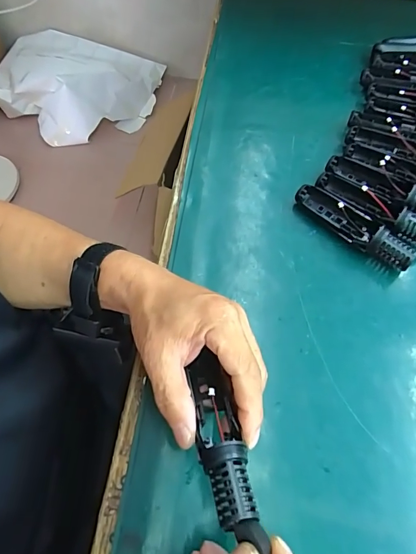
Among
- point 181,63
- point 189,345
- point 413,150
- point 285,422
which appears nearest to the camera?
point 189,345

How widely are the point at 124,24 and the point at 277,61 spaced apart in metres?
1.209

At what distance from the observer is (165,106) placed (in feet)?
4.629

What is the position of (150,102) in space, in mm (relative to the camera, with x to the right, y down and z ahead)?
(-240, -732, 1494)

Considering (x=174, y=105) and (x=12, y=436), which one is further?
(x=174, y=105)

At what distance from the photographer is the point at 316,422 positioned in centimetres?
33.5

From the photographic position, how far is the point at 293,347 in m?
0.355

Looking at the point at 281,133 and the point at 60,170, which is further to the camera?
the point at 60,170

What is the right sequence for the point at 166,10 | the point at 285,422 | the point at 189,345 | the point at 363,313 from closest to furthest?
1. the point at 189,345
2. the point at 285,422
3. the point at 363,313
4. the point at 166,10

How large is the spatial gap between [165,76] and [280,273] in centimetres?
152.7

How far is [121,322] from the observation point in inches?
14.36

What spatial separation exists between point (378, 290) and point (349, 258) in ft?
0.127

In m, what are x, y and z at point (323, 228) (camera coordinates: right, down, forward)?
(0.119, -0.053, 0.405)

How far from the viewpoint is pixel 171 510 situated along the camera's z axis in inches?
12.00

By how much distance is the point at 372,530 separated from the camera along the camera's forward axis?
307 mm

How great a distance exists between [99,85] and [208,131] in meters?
1.160

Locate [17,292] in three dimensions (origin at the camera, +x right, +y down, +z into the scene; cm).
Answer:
(-17.5, 1.2, 34.9)

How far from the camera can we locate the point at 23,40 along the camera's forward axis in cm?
141.4

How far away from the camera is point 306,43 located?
1.900ft

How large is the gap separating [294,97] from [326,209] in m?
0.199

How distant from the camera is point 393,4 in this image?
589 mm

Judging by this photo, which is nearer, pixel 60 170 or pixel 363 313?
pixel 363 313

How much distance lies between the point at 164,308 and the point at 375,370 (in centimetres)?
19.0
